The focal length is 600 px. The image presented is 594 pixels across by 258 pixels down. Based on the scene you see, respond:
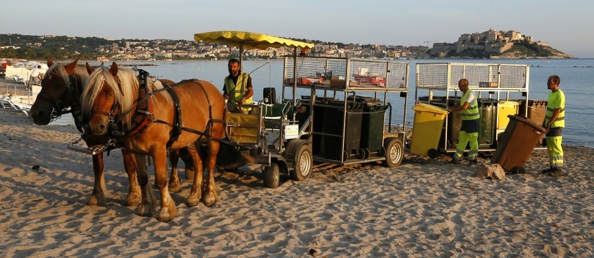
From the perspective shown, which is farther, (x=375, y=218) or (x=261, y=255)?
(x=375, y=218)

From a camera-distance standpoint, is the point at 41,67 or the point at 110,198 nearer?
the point at 110,198

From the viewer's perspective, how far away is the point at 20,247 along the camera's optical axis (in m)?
6.14

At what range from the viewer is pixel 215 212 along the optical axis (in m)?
8.06

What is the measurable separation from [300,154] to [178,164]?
3.25 meters

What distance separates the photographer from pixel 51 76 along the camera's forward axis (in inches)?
280

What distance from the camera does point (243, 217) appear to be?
780 cm

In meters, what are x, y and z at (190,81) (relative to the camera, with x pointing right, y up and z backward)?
(-1.49, 0.66, -8.39)

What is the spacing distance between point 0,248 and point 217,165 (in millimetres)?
4115

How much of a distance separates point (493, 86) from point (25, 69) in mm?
50166

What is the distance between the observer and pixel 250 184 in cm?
1008

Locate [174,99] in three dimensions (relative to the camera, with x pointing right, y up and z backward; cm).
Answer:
(-152, 37, -746)

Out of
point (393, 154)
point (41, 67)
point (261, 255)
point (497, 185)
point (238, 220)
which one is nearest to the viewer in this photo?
point (261, 255)

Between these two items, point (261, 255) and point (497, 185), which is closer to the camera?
point (261, 255)

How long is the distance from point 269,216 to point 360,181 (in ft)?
10.2

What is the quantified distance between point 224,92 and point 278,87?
181 ft

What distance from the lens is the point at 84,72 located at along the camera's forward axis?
7328 mm

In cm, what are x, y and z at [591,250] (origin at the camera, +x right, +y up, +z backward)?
(335, -139, -681)

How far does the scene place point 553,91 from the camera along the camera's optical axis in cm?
1160

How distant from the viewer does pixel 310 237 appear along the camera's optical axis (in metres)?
6.94

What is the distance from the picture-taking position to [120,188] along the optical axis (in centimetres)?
956

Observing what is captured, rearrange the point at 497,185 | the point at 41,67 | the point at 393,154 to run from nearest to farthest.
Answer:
the point at 497,185, the point at 393,154, the point at 41,67

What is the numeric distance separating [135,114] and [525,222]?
516 cm
